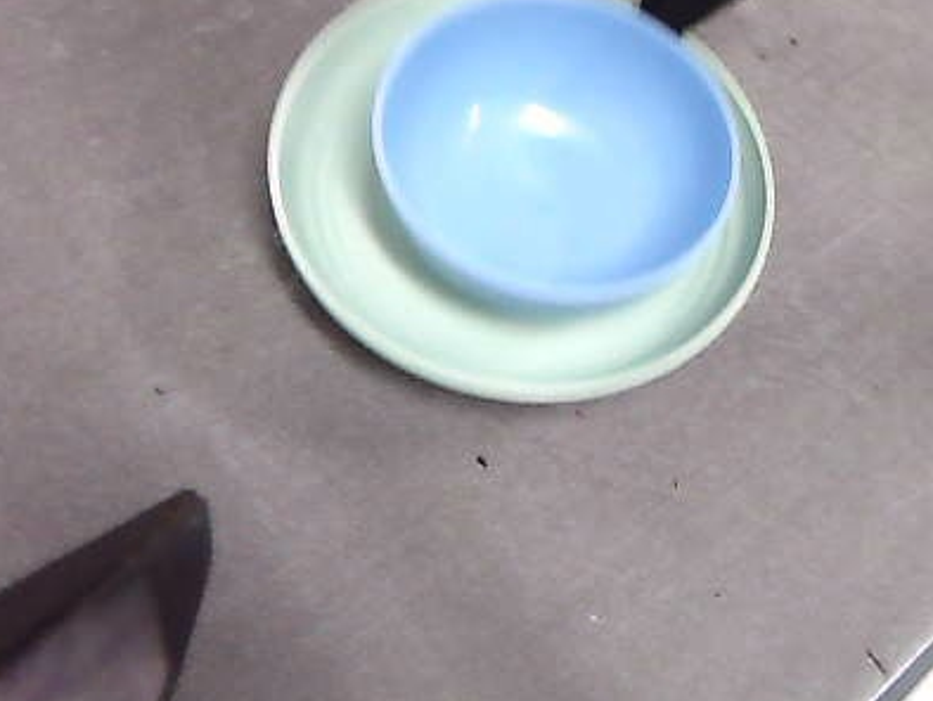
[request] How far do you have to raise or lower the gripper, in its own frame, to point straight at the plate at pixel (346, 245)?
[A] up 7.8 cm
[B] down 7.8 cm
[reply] [B] down 7.8 cm
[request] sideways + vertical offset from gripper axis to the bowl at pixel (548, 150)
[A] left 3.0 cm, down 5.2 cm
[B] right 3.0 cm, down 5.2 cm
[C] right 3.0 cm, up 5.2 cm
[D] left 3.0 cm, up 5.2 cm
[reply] [A] left 3.0 cm, down 5.2 cm
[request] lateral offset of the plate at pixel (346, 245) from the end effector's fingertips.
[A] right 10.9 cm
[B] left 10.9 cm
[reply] [B] left 10.9 cm
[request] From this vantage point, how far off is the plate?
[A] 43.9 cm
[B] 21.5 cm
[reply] [A] 43.9 cm
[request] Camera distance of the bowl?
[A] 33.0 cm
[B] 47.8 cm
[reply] [B] 47.8 cm
